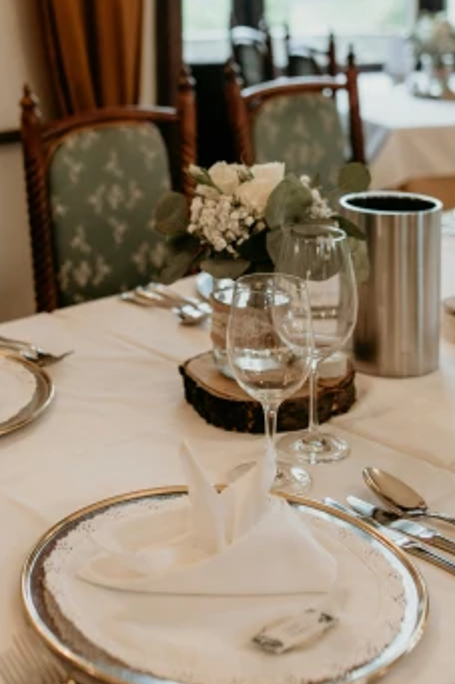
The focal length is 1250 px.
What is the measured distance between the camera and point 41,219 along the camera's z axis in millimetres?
2398

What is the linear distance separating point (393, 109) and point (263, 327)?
281 centimetres

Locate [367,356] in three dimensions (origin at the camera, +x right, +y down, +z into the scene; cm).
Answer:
(18, 2, 166)

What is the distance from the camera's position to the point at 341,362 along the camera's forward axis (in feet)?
5.12

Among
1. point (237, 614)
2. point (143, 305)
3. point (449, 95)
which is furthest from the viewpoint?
point (449, 95)

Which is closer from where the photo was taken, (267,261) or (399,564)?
(399,564)

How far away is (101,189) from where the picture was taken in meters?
2.48

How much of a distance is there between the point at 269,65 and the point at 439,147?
3.05 feet

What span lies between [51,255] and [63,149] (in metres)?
0.21

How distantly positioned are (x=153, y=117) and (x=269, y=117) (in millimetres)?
371

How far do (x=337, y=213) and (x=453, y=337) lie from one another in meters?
0.29

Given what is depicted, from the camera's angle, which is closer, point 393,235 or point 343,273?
point 343,273

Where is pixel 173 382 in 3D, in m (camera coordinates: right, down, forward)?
(-0.07, 0.05, 1.63)

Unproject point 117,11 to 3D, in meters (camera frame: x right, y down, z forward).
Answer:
(-0.29, -0.87, 3.21)

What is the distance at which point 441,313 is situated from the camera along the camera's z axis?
6.09 ft

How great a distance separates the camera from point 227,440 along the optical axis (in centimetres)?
144

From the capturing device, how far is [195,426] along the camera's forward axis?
149 centimetres

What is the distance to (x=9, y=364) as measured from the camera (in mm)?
1646

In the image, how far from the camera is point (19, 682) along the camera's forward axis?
3.09 ft

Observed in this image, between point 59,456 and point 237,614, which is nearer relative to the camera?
point 237,614

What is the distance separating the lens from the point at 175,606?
1.00 m

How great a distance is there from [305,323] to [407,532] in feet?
0.76

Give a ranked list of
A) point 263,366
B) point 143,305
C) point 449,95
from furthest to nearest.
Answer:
point 449,95
point 143,305
point 263,366
